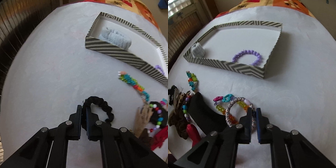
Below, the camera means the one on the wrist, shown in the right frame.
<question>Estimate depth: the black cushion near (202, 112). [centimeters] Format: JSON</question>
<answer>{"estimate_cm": 12.2}</answer>
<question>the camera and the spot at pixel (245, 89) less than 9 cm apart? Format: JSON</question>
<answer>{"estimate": false}</answer>
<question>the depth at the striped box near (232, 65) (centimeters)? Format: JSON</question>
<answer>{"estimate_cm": 15.9}</answer>
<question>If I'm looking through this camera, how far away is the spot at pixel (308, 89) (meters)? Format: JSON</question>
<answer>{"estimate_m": 0.138}</answer>
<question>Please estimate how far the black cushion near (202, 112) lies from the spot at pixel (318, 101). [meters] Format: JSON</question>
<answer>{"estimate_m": 0.227}</answer>
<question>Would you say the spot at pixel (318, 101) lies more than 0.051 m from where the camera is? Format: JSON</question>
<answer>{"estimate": true}</answer>
